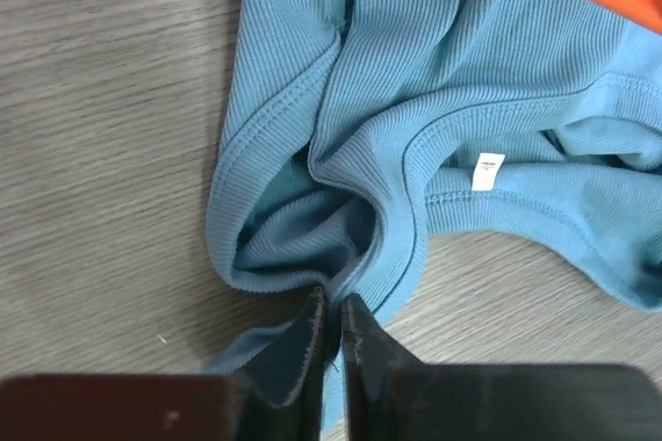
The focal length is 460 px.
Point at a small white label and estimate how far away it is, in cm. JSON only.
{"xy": [489, 161], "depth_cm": 18.5}
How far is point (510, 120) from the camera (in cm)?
17.6
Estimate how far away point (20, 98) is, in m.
0.139
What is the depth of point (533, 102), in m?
0.174
